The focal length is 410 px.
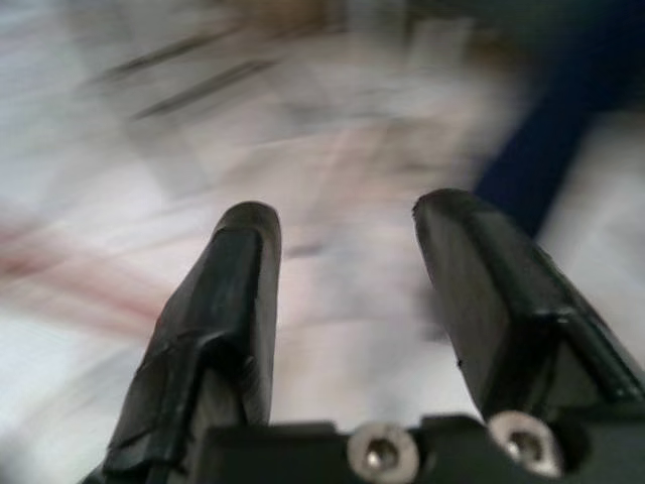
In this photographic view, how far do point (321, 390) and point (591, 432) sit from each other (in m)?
0.793

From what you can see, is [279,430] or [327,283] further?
[327,283]

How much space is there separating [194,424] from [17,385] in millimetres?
971

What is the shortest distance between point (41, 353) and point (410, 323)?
0.772 m

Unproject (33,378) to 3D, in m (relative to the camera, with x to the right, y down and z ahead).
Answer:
(-0.573, 0.286, 0.803)

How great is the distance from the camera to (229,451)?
5.4 centimetres

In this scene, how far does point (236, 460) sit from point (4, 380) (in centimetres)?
100.6

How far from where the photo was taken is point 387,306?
0.909m

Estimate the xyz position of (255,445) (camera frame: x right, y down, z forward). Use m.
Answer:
(-0.009, 0.029, 0.055)

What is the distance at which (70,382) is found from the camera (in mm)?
798

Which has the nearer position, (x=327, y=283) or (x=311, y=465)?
(x=311, y=465)

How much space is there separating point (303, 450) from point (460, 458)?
0.82 inches

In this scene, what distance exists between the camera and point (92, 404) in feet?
2.544

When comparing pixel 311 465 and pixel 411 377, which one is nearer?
pixel 311 465

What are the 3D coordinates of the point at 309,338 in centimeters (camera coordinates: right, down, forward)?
(-2.6, 21.8, 85.9)

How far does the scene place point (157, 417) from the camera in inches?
2.51

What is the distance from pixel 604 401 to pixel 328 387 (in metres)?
0.788

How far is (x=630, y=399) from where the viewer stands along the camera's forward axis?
62 millimetres

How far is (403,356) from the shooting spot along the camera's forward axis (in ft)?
2.761

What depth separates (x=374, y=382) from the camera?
80.9 centimetres

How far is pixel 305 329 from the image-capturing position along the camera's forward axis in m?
0.871
